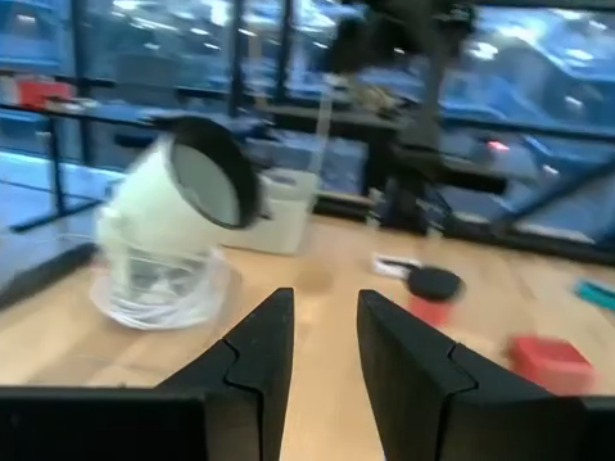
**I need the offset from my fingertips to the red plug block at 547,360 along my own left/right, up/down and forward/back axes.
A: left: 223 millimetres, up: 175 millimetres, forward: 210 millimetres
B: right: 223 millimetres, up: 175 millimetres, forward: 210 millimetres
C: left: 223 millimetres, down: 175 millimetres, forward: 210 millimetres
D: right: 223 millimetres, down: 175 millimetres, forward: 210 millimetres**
D

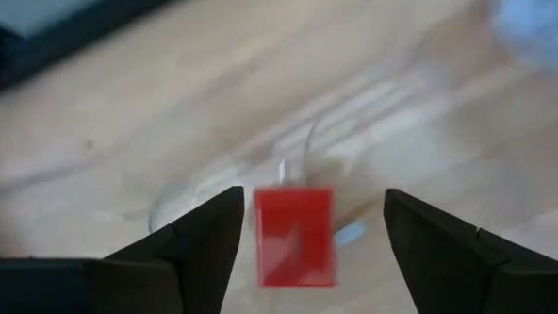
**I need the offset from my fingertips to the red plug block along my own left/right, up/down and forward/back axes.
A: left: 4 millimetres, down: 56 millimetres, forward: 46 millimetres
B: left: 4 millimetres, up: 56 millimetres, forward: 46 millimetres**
A

